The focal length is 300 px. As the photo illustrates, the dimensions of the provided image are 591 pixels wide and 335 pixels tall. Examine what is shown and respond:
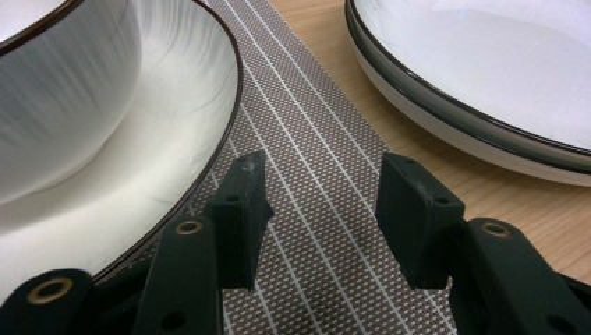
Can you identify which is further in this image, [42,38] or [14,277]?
[14,277]

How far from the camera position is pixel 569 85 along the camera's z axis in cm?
15.0

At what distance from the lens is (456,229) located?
0.068 meters

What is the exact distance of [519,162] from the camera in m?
0.099

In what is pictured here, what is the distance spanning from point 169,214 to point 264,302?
4.7 centimetres

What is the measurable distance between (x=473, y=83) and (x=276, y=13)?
12.8 cm

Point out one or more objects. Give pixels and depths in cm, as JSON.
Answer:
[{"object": "saucer-like plate", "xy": [167, 131], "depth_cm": 13.2}, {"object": "white bowl", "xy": [55, 98], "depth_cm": 7.2}, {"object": "striped placemat", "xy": [314, 131], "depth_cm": 14.3}, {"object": "white dark-rimmed plate", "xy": [487, 69], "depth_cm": 15.6}]

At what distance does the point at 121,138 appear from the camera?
5.21 inches

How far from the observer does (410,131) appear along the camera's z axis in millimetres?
143

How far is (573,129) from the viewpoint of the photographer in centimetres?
12.8

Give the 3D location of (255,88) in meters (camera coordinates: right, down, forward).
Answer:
(-0.021, -0.042, 0.159)

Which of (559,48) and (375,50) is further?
(559,48)

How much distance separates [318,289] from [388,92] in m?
0.080

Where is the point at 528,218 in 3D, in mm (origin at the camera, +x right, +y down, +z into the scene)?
(92, 20, 119)

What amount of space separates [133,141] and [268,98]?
0.066 metres

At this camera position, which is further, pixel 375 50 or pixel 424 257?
pixel 375 50

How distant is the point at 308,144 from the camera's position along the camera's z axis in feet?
0.454

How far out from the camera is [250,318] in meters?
0.098
